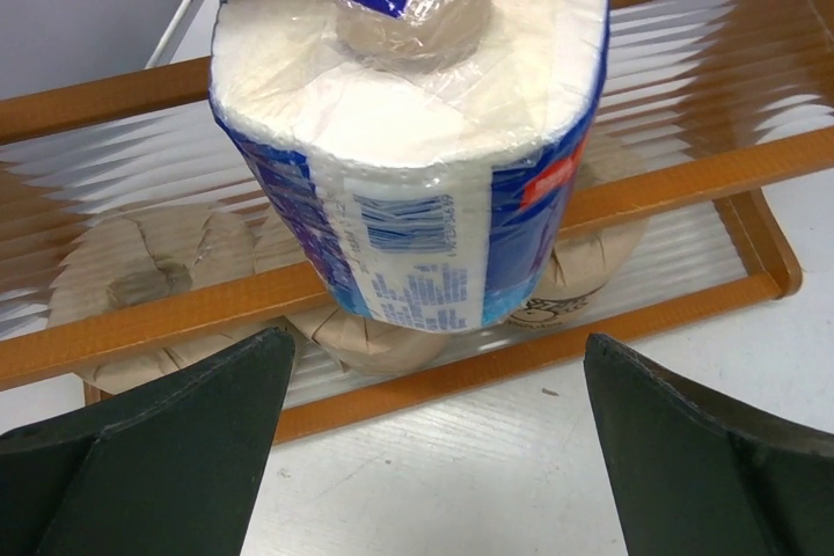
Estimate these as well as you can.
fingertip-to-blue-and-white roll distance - 57mm
